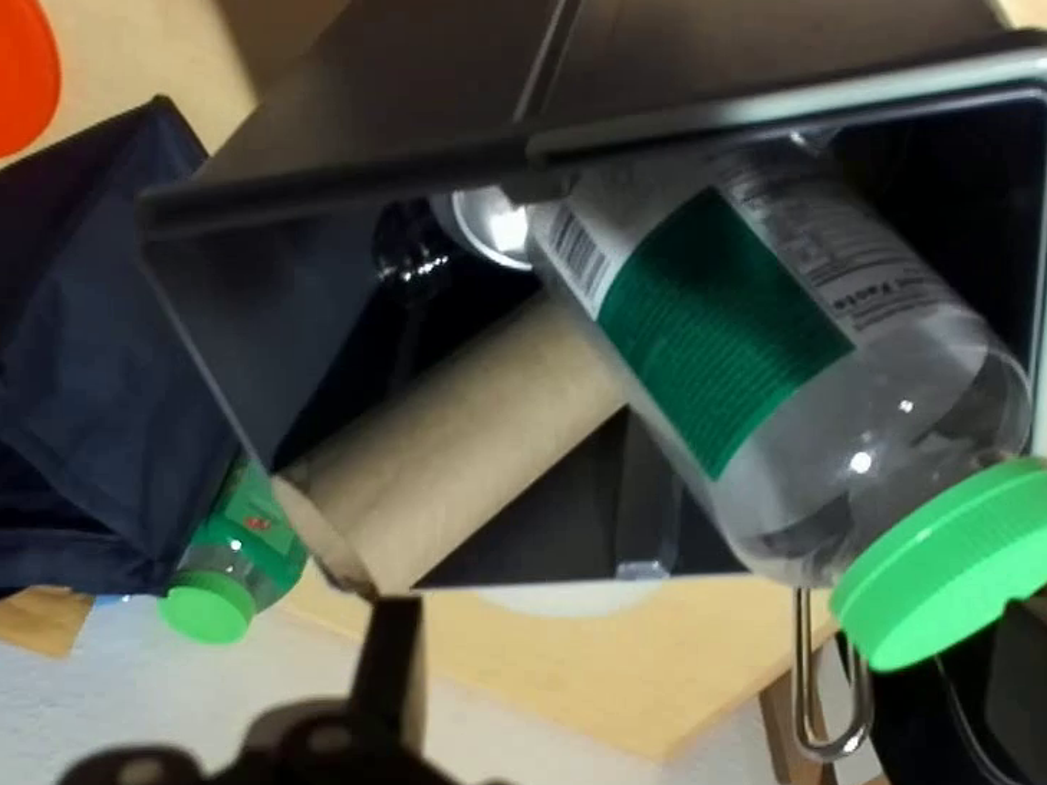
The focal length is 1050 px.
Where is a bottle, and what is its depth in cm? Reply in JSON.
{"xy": [823, 382], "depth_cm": 23.9}
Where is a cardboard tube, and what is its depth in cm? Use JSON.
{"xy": [402, 485], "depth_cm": 31.0}
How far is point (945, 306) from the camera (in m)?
0.24
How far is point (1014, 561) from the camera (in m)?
0.23
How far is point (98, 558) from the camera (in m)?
0.58
